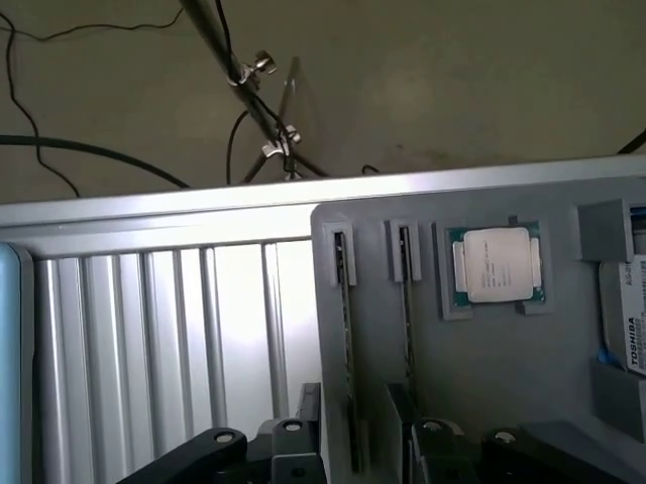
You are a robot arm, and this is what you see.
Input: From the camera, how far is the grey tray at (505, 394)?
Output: 9.4 in
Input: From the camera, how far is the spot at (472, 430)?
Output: 9.4 in
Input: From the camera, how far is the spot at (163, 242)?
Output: 9.9 in
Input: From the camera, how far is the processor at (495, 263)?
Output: 8.9 in
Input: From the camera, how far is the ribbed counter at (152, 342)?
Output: 9.9 in
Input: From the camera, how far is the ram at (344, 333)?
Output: 9.5 in
